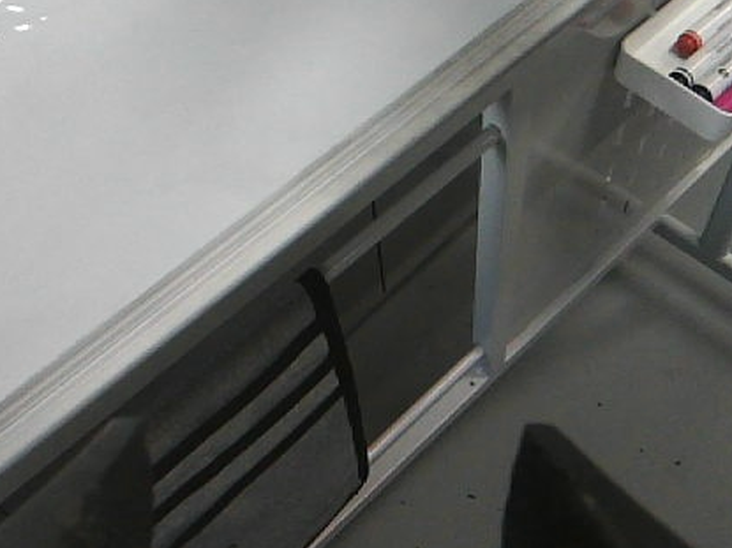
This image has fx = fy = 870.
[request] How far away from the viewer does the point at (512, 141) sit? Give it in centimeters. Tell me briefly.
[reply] The z-distance from the camera to the point at (512, 141) is 48.8 centimeters.
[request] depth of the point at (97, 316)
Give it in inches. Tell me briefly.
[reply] From the lens, the point at (97, 316) is about 11.7 inches away.
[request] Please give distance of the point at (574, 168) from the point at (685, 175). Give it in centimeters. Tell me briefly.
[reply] As the crow flies, the point at (574, 168) to the point at (685, 175) is 26.1 centimeters.
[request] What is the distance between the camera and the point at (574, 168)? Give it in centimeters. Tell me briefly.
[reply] The camera sees the point at (574, 168) at a depth of 59.9 centimeters.
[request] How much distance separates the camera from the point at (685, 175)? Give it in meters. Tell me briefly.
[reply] The point at (685, 175) is at a depth of 0.811 meters.
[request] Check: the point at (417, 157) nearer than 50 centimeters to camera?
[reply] yes
